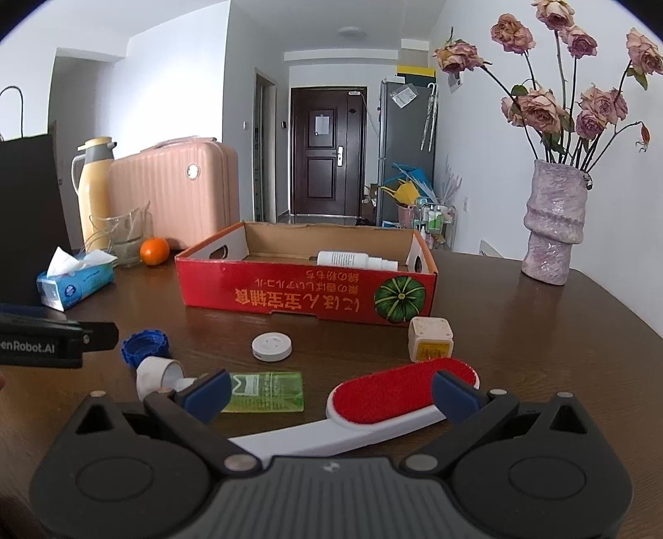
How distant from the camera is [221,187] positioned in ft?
1.910

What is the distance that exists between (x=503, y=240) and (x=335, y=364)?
123.2 centimetres

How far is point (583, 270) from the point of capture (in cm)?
62.0

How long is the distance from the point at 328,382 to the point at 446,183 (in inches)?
95.95

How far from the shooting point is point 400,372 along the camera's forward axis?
242 millimetres

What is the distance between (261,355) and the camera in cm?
29.6

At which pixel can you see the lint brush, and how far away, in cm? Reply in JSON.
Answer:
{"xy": [398, 398], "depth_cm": 21.6}

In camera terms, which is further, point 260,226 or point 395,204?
point 395,204

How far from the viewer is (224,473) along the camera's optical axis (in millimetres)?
52

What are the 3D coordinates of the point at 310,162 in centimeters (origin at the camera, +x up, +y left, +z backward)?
(217.0, 34.6, -453.2)

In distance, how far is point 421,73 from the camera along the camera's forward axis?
7.993 feet

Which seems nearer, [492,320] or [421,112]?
[492,320]

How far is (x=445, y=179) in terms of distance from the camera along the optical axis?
229.2 centimetres

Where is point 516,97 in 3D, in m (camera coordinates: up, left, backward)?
(0.347, -0.314, -0.372)

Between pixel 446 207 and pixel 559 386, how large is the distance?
187.7 cm

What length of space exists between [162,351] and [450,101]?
2624 mm

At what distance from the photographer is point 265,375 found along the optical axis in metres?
0.232

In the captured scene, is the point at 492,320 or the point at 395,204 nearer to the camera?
the point at 492,320

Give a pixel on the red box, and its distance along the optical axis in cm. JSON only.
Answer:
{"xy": [307, 297], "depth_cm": 36.1}
